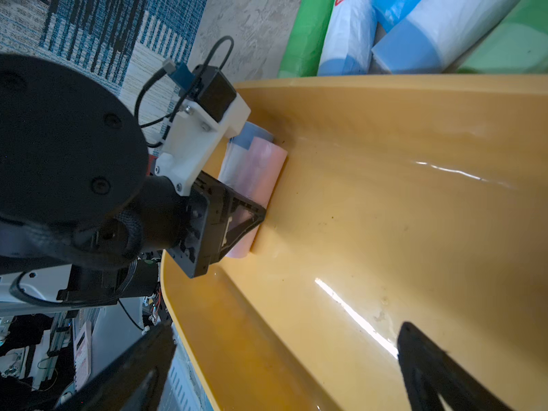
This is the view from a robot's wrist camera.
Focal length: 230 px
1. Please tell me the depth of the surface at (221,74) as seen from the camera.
approx. 0.173 m
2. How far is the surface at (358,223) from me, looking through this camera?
approx. 0.201 m
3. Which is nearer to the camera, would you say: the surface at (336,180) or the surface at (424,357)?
the surface at (424,357)
